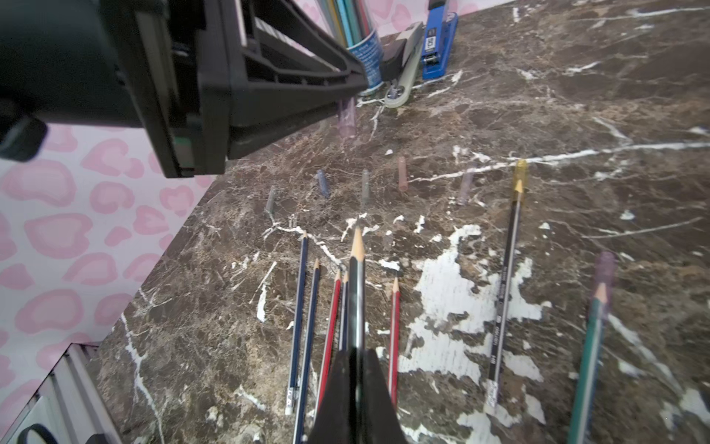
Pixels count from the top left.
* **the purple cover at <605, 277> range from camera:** 18 centimeters.
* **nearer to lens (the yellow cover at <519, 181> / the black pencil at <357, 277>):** The black pencil.
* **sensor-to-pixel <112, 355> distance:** 37 centimeters.
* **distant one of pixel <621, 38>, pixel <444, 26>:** Pixel <444, 26>.
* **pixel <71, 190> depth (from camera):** 41 centimeters.
